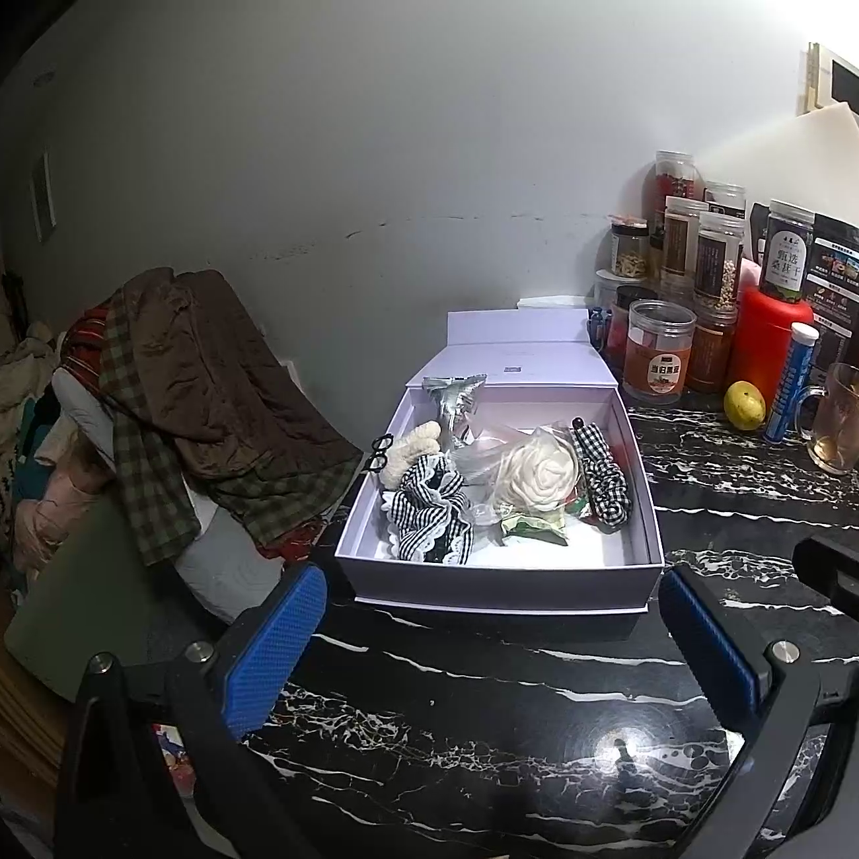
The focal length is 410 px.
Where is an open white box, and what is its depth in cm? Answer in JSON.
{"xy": [504, 584], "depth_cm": 25.8}
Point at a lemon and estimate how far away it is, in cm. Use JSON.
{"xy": [744, 404], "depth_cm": 39.7}
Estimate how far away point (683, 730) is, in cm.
19.3
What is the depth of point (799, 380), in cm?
34.5
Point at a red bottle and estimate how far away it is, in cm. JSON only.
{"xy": [770, 344], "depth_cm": 38.2}
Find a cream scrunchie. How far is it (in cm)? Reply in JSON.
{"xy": [411, 448], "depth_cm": 32.4}
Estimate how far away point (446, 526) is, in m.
0.286
